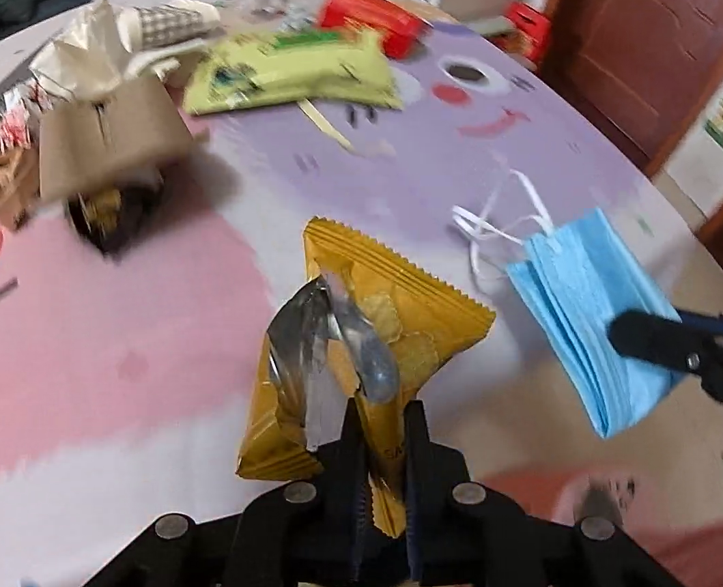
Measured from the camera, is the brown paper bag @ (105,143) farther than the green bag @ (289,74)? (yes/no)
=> No
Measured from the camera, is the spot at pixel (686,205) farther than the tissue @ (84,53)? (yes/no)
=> Yes
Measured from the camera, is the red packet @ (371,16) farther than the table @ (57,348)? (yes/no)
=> Yes
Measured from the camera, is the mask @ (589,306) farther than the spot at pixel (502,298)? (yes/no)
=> No
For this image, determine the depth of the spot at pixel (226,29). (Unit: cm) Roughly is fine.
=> ~33 cm
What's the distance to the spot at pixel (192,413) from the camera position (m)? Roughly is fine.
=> ~0.15 m
